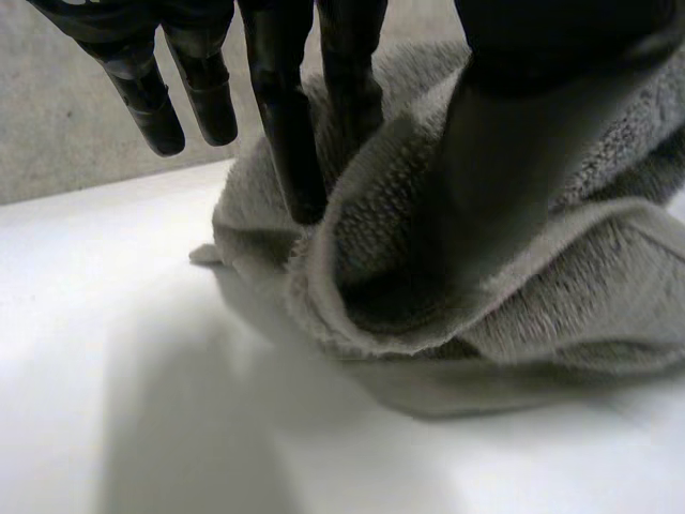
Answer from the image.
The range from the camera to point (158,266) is 41.6 centimetres.
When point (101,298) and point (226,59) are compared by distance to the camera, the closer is point (101,298).
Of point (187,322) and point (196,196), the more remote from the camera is point (196,196).
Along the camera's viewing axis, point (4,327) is 34.0 centimetres out.
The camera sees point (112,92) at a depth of 57.5 centimetres.
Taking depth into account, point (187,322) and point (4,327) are 14.9 centimetres apart.
